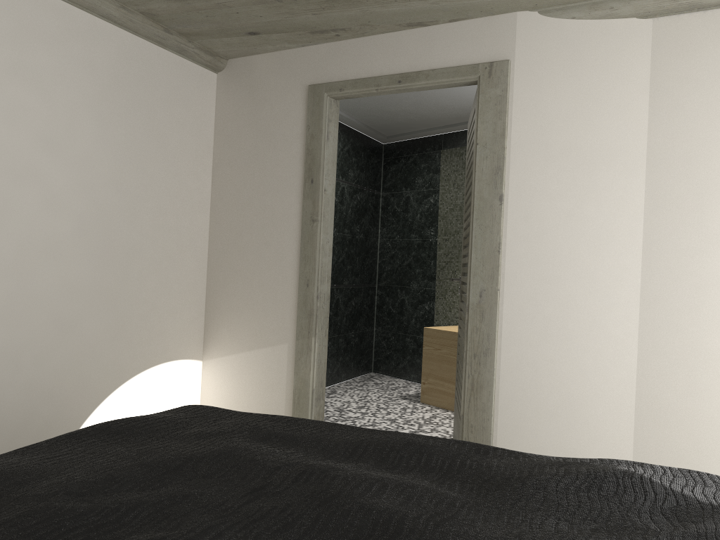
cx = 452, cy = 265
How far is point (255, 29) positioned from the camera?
398cm

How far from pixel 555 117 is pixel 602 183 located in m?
0.46

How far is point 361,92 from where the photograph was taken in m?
4.01

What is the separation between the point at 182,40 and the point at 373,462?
3.63m

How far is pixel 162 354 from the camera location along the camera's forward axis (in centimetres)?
424

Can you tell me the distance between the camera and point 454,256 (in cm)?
660

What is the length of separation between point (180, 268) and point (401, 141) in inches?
140

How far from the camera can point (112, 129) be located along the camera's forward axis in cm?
378

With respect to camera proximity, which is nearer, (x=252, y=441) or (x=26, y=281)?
(x=252, y=441)

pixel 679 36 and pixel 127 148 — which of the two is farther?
pixel 127 148

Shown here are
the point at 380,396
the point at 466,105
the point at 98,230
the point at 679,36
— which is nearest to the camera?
the point at 679,36

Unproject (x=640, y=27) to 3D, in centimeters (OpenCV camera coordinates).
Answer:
(102, -128, 330)

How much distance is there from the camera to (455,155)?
6.66m

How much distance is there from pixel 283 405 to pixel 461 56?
259 cm

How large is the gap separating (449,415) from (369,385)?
1.47m

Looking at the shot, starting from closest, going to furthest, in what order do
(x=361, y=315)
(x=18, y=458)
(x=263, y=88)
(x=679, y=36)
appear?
(x=18, y=458) < (x=679, y=36) < (x=263, y=88) < (x=361, y=315)

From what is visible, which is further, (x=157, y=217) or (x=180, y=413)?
(x=157, y=217)

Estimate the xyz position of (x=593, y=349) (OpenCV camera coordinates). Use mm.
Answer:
(766, 459, 3340)

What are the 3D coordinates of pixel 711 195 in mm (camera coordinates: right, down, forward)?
(1316, -357, 3121)

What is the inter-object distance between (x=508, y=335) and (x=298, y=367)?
1558mm

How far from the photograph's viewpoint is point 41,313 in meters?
3.39

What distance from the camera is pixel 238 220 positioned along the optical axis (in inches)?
177

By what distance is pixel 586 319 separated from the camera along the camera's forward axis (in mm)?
3353
